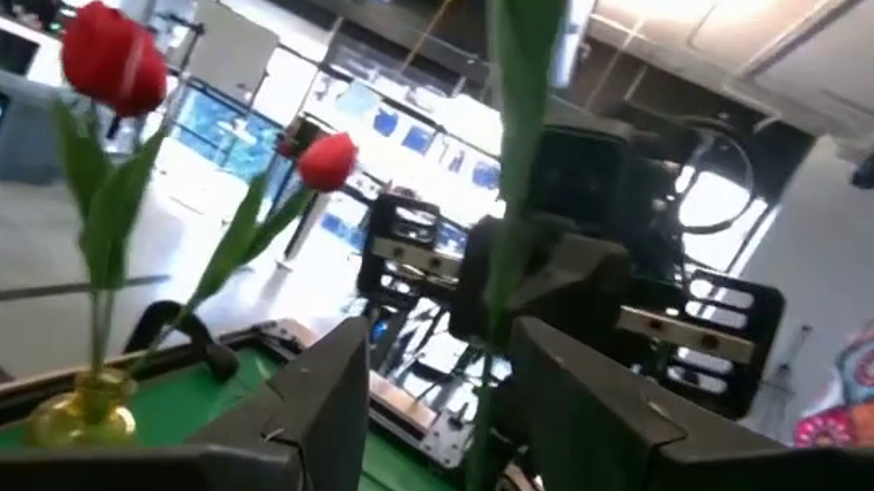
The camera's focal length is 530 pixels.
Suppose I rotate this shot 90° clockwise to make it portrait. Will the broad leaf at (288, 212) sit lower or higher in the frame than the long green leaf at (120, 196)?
Lower
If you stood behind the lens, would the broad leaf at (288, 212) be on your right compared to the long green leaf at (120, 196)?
Yes
